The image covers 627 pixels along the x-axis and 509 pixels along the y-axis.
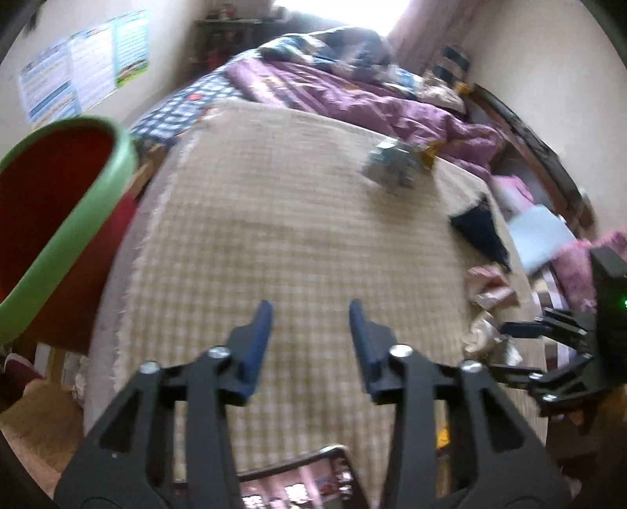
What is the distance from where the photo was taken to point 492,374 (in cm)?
13.8

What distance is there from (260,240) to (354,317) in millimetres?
110

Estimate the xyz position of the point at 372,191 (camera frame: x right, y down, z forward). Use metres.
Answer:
(0.068, -0.061, 0.264)

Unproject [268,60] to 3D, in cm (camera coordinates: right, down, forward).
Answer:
(-28.2, -118.3, 118.8)

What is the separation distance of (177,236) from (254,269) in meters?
0.069

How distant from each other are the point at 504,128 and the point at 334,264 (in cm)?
198.6

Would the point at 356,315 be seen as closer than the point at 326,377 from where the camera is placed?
Yes

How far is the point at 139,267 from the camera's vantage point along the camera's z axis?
0.145 meters

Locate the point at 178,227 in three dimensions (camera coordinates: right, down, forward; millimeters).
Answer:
(-109, -15, 173)

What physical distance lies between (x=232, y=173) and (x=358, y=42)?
178.0 cm

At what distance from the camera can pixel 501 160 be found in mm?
1214

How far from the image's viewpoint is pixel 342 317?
0.174 m

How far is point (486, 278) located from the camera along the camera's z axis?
0.201m

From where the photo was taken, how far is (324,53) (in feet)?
4.262

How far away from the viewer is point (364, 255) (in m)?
0.212

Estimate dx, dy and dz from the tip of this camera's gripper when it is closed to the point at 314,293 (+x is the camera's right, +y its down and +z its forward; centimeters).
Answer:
(0.1, 0.1, 4.8)

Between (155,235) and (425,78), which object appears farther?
(425,78)

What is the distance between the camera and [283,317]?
0.162m

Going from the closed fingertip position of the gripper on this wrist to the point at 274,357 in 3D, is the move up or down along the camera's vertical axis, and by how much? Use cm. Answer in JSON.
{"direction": "down", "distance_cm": 3.9}

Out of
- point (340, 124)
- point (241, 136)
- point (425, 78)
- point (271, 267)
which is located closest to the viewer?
point (271, 267)

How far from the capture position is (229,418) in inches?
4.53

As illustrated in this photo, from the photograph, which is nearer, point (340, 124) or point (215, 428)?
point (215, 428)

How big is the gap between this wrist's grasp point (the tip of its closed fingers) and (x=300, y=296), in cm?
4.5

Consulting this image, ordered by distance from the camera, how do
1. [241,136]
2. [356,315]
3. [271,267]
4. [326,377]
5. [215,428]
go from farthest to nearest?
[241,136] > [271,267] > [326,377] > [356,315] > [215,428]

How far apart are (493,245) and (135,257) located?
38.4cm

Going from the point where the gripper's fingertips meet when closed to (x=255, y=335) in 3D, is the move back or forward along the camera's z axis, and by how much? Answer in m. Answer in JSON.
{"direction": "back", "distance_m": 0.041}

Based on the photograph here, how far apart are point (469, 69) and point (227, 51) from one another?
267.3 cm
